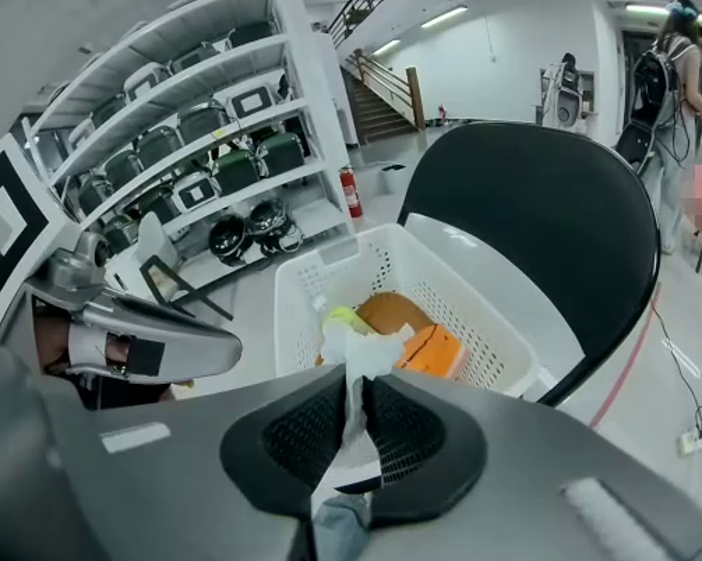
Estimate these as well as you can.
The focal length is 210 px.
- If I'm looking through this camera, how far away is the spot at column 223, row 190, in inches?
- 46.9 in.
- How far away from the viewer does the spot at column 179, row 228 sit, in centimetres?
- The spot at column 179, row 228 sits about 120.7 cm away.
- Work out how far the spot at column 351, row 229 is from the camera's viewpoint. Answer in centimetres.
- That's 155.8 cm.
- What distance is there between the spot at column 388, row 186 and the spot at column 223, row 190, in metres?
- That's roughly 1.496 m.
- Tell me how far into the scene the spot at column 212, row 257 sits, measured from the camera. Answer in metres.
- It's 1.651 m away.
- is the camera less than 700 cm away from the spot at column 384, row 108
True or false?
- true
